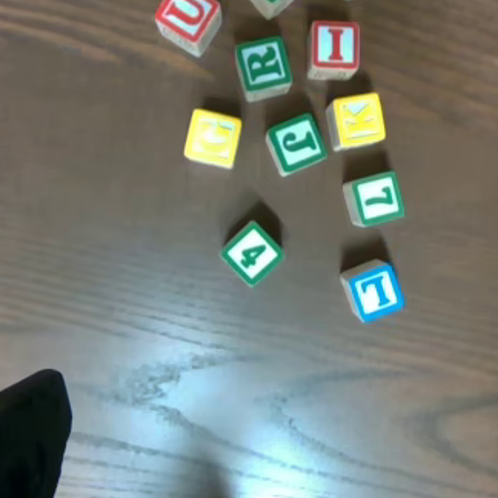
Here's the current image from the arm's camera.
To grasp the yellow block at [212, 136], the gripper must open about 31 millimetres.
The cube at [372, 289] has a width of 34 millimetres.
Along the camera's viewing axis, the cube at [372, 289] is 323 millimetres out.
